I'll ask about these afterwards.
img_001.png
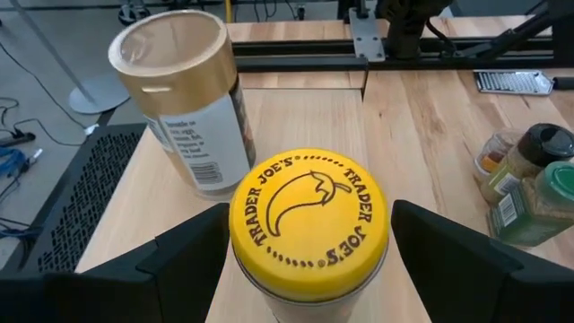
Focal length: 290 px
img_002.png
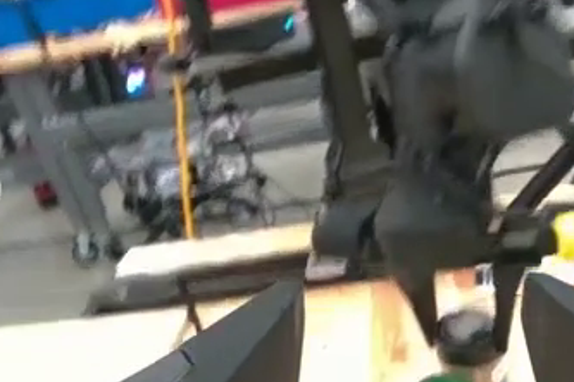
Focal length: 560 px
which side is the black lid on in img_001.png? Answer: right
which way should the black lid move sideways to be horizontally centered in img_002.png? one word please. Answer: left
